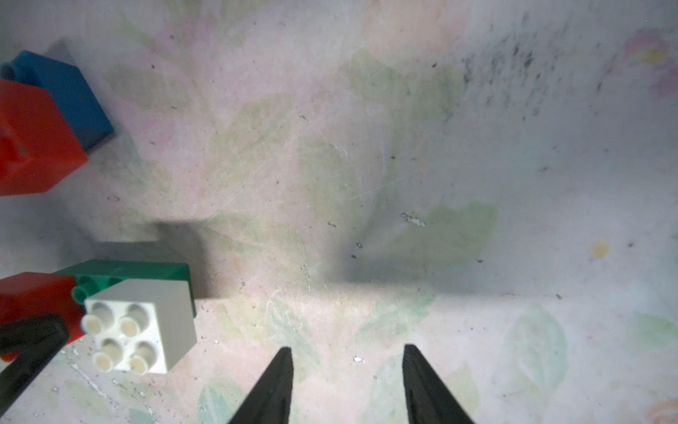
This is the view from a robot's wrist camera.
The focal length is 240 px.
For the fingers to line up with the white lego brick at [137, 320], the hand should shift 0.081 m to the left.
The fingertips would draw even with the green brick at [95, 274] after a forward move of 0.028 m.
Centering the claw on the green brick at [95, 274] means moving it 0.121 m to the left and 0.012 m up.
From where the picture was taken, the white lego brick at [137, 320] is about 0.094 m away.
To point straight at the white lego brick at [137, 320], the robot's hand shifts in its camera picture up.
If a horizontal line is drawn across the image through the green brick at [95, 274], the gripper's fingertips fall below it.
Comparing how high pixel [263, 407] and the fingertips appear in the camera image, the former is lower.
